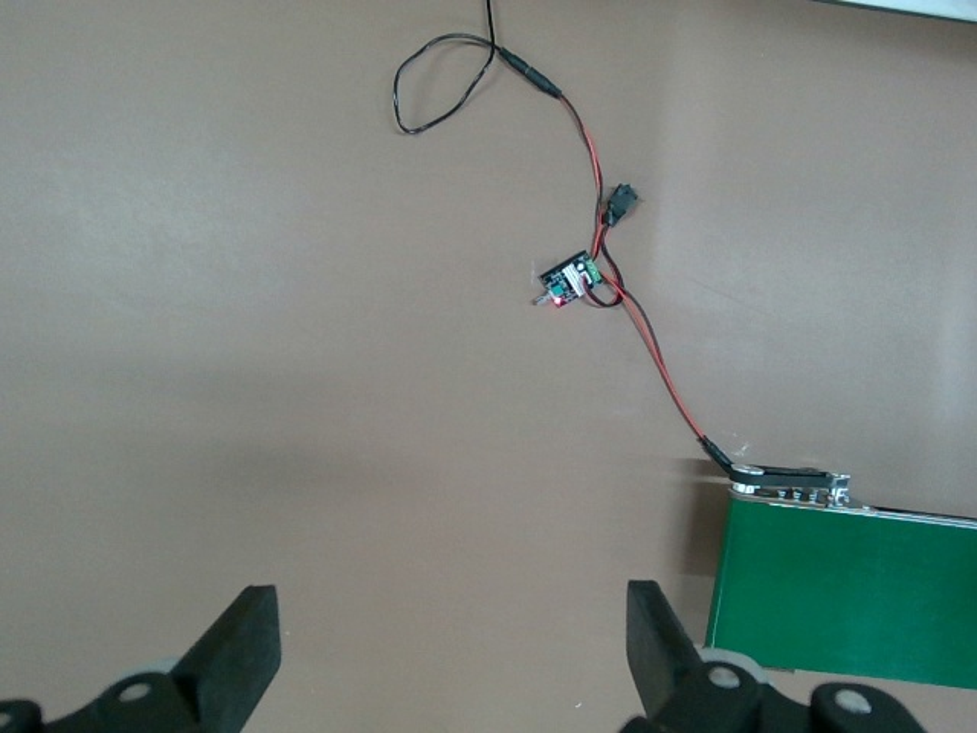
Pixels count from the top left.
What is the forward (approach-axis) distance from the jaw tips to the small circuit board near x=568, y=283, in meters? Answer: I'd say 0.402 meters.
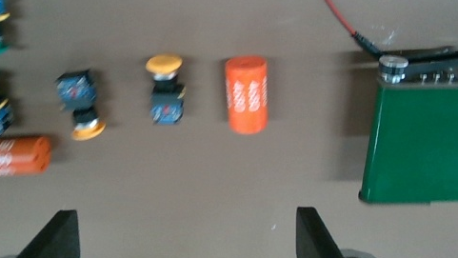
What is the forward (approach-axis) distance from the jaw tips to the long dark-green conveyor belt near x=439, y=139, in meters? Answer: I'd say 0.240 meters.
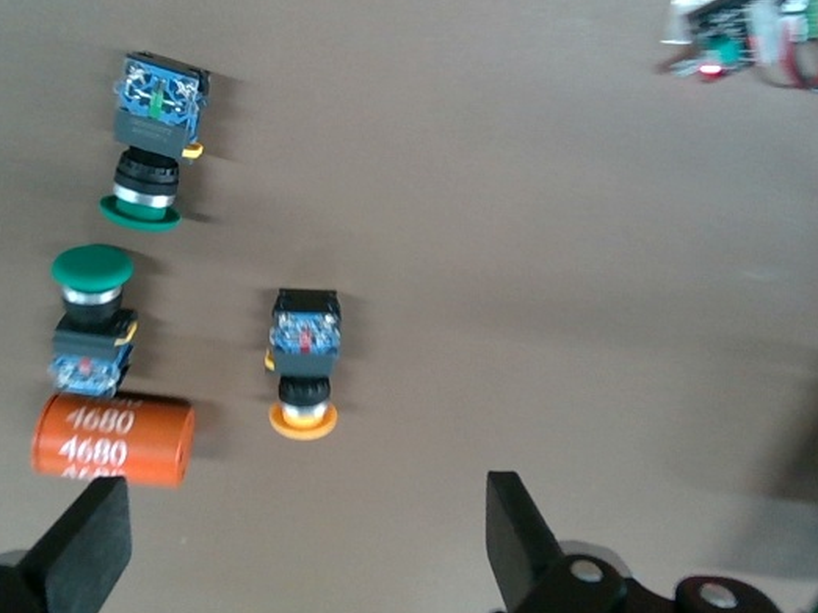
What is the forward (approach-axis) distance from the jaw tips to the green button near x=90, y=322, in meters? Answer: I'd say 0.155 meters.
